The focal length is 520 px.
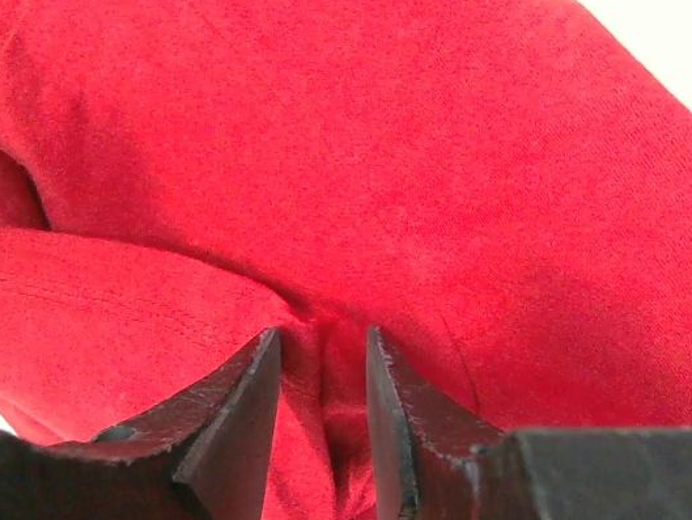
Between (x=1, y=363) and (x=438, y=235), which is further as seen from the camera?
(x=1, y=363)

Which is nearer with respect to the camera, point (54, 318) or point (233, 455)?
point (233, 455)

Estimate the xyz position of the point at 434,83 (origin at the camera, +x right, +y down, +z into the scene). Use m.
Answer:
(0.022, -0.045, 0.132)

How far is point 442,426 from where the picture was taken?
7.9 cm

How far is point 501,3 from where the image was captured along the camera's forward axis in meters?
0.124

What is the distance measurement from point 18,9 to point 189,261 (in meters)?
0.107

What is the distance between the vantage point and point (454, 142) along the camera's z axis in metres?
0.134

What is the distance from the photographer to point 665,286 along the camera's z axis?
0.408ft

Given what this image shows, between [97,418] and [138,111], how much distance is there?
0.333ft

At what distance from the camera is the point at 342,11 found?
0.135m

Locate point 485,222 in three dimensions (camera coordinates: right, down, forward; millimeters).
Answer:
(37, -10, 135)

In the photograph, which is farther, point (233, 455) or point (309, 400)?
point (309, 400)

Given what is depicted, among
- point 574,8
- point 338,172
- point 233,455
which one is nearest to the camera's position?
point 233,455

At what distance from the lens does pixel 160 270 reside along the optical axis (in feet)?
0.527

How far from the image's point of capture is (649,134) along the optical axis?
120mm

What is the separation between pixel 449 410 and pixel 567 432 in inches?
2.16

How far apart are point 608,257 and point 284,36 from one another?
0.103 metres

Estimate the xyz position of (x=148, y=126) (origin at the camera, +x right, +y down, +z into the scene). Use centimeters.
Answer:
(-6.4, -4.3, 16.5)

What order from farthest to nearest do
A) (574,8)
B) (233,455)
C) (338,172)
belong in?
(338,172) > (574,8) > (233,455)

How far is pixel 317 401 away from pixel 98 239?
3.34 inches

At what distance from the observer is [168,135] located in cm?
16.4

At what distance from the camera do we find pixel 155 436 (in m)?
0.073

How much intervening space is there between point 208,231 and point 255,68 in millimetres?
53
